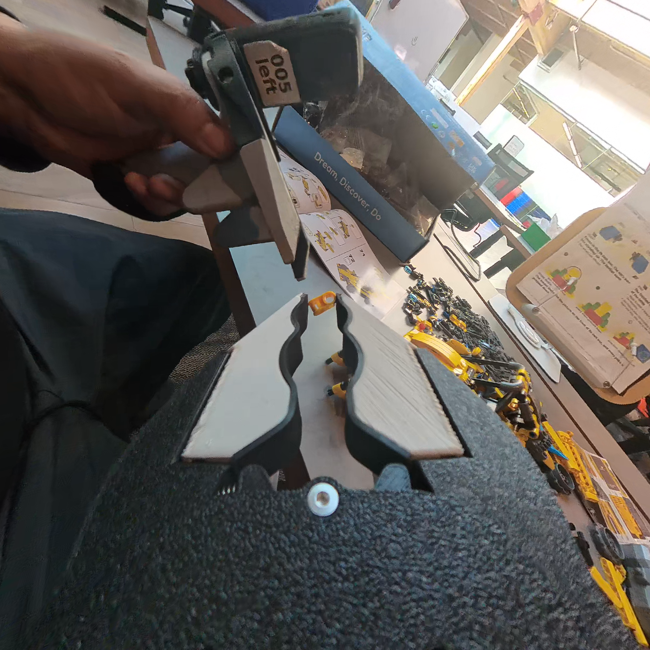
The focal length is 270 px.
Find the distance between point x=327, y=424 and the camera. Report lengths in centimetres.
Estimated at 21.4 cm.
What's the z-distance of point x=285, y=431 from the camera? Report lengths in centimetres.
Close to 6.9 cm.
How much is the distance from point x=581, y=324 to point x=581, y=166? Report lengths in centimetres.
642.9 cm
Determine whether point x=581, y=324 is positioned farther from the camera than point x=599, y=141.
no
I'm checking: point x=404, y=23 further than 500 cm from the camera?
no
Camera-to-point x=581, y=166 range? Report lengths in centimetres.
Somewhere near 474.7 cm.
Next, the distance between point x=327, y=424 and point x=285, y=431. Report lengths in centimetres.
The distance is about 15.4 cm.
